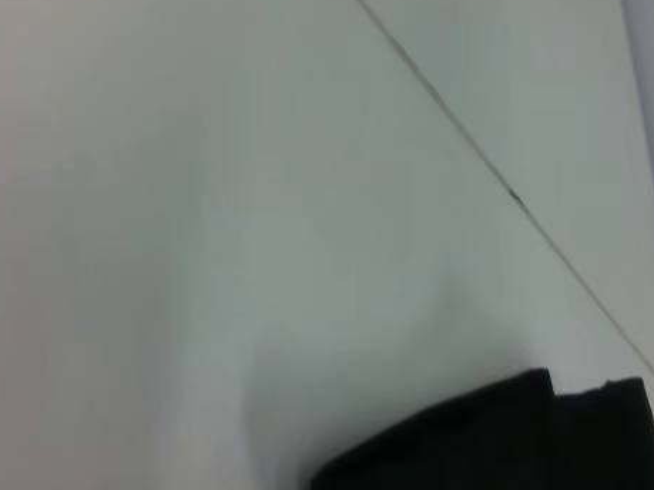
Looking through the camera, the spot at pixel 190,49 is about 240 mm away.
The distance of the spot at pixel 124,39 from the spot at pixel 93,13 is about 11 mm.
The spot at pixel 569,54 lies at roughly 708 mm from the camera.
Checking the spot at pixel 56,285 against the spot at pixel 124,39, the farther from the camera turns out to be the spot at pixel 124,39.
